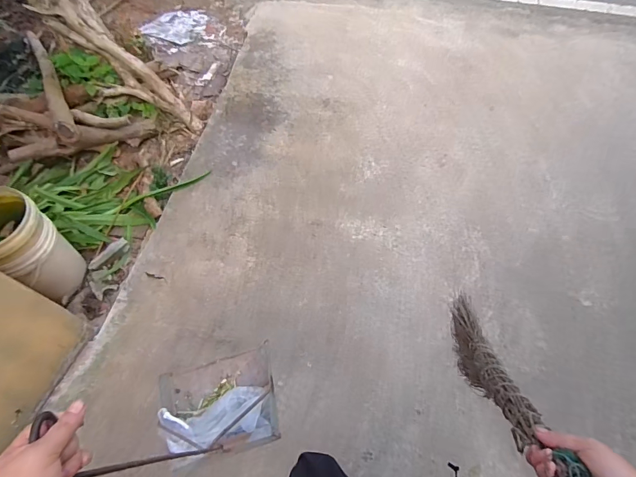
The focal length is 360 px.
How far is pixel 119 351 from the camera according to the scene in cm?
140.9

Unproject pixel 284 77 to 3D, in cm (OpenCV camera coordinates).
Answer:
(-20.7, -99.2, 222.7)

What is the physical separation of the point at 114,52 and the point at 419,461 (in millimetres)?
2253

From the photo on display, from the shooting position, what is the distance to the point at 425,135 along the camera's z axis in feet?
6.47

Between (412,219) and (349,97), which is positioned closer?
(412,219)

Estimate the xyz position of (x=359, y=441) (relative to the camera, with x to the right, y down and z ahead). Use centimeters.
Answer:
(13.8, 67.7, 120.4)

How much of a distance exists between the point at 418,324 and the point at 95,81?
198.3 centimetres

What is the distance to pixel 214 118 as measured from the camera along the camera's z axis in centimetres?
204.5

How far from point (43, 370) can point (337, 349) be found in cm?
104.1

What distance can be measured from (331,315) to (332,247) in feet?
1.03

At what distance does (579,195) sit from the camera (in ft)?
5.63

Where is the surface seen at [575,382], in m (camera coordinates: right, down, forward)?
(0.912, 0.511, 1.278)

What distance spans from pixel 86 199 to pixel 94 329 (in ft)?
2.23

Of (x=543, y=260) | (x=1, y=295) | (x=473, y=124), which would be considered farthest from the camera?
(x=473, y=124)

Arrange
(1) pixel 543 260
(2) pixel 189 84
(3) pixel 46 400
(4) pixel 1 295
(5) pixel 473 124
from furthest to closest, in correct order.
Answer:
(2) pixel 189 84 → (5) pixel 473 124 → (1) pixel 543 260 → (3) pixel 46 400 → (4) pixel 1 295

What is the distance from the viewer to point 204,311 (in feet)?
4.84

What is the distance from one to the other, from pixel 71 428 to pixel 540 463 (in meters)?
0.49

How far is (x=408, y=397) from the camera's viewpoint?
126.9cm

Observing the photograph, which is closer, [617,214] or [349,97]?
[617,214]

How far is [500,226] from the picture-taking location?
1.64m

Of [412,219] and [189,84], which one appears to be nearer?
[412,219]

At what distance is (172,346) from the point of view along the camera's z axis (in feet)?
4.60

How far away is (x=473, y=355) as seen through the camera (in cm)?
71.7
